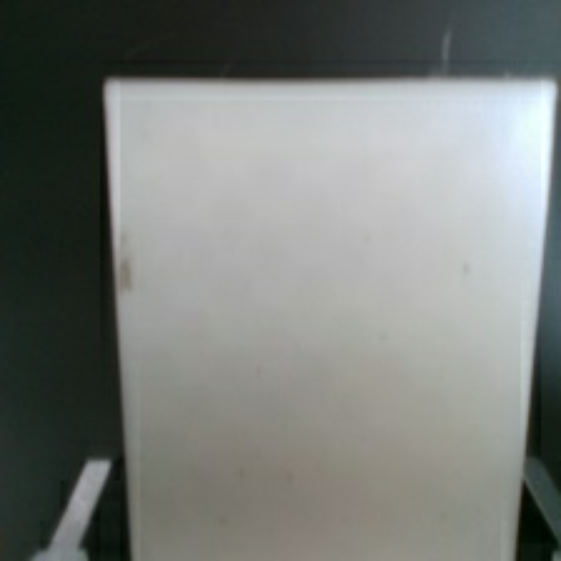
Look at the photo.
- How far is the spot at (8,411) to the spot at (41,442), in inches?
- 0.7 inches.
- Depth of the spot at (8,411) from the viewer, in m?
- 0.203 meters.
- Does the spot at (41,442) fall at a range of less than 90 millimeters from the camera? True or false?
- False.
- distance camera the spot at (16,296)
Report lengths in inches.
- 7.7 inches.
